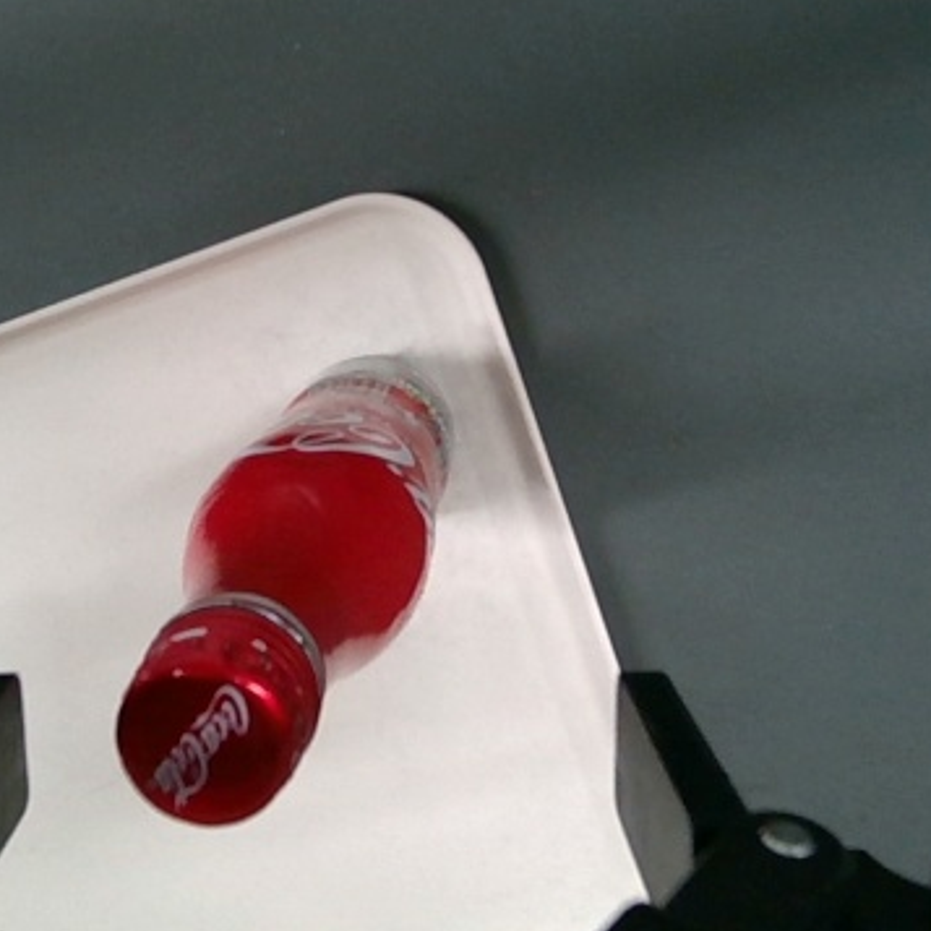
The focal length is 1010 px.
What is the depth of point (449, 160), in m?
0.30
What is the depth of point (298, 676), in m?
0.14
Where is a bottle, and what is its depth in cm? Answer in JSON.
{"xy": [311, 535], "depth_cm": 18.3}
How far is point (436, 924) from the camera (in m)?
0.33
